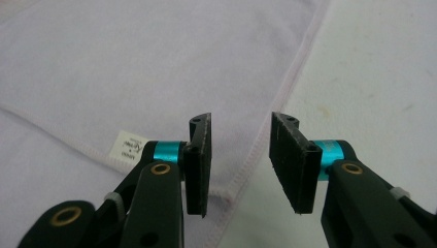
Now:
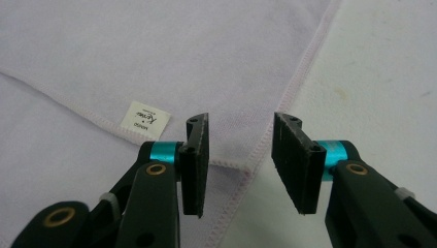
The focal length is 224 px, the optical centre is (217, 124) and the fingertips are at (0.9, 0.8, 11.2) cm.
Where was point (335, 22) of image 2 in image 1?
[318, 38]
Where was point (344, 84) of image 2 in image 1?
[327, 101]
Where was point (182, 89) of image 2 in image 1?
[169, 116]
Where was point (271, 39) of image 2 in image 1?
[254, 61]
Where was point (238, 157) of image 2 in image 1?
[221, 183]
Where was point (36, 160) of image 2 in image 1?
[29, 194]
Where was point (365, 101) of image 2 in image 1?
[348, 118]
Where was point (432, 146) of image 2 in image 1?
[415, 161]
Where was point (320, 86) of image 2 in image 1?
[303, 105]
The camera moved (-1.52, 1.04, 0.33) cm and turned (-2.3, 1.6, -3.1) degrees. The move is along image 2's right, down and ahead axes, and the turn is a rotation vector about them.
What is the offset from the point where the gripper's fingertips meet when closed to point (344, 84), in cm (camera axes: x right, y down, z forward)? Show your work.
Match in image 1: (327, 101)
Lens distortion: small
With the camera's turn undone = (327, 101) rotated by (2.3, -1.6, 3.1) degrees = (321, 98)
Shift in x = 321 - 344 = -23 px
Pixels from centre = 321 - 217 = 104 px
Depth = (focal length · move right - pixels from centre · move ahead) / shift = (224 · (-1.52) - 104 · 0.33) / (-23) = (-340.48 - 34.32) / (-23) = -374.8 / (-23) = 16.3 cm
Right of the camera = (x - centre x) · depth / focal length = (344 - 217) · 16.3 / 224 = 9.2 cm
Down from the camera = (y - centre y) · depth / focal length = (84 - 124) · 16.3 / 224 = -2.9 cm
Offset = (right, down, depth) - fingertips = (9.2, -2.9, 16.3) - (0.9, 0.8, 11.2) = (8.3, -3.7, 5.1) cm
Is that point where the fingertips would close? no
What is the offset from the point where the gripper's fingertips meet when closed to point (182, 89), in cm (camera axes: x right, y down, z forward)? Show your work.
Match in image 1: (169, 116)
Lens distortion: small
With the camera's turn undone = (169, 116) rotated by (2.3, -1.6, 3.1) degrees = (163, 104)
Shift in x = 163 - 182 = -19 px
Pixels from centre = 163 - 217 = -54 px
Depth = (focal length · move right - pixels from centre · move ahead) / shift = (224 · (-1.52) - (-54) · 0.33) / (-19) = (-340.48 - (-17.82)) / (-19) = -322.66 / (-19) = 17.0 cm
Right of the camera = (x - centre x) · depth / focal length = (182 - 217) · 17.0 / 224 = -2.7 cm
Down from the camera = (y - centre y) · depth / focal length = (89 - 124) · 17.0 / 224 = -2.7 cm
Offset = (right, down, depth) - fingertips = (-2.7, -2.7, 17.0) - (0.9, 0.8, 11.2) = (-3.6, -3.5, 5.8) cm
Is that point where the fingertips would close? no
